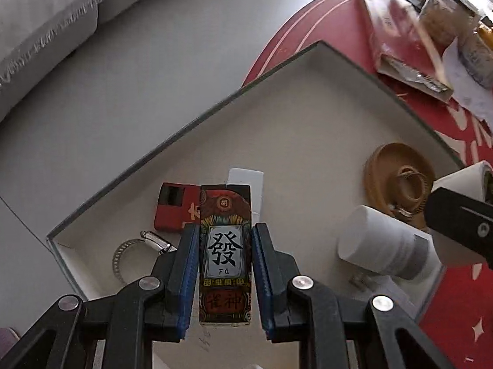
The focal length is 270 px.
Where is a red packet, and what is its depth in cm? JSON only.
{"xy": [176, 208], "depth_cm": 17.2}
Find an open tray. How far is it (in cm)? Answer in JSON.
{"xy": [319, 111], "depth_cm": 23.3}
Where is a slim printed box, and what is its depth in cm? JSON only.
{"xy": [225, 256], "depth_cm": 11.3}
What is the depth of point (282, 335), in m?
0.064
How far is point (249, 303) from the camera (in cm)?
10.4
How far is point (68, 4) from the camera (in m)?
0.533
